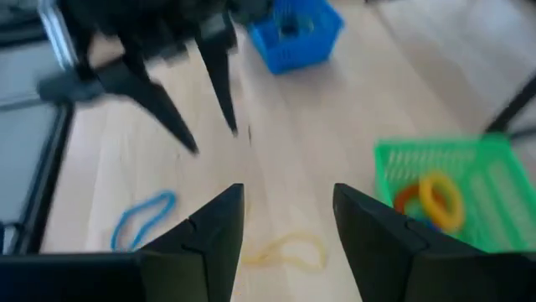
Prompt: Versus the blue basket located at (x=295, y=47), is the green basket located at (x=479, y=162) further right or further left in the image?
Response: Right

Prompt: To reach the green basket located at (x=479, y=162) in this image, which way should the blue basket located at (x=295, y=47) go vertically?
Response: Down

